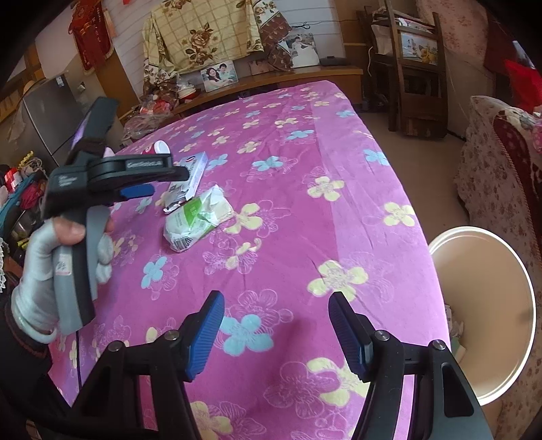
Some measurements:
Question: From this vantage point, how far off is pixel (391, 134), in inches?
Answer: approx. 40.5 inches

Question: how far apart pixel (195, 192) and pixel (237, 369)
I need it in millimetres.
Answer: approx. 225 millimetres

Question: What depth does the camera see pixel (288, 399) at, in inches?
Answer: approx. 4.2 inches

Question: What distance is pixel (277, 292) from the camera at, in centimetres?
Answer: approx. 15.5 centimetres

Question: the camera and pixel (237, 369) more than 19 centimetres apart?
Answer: no

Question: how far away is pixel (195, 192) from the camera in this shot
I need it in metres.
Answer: approx. 0.265 metres

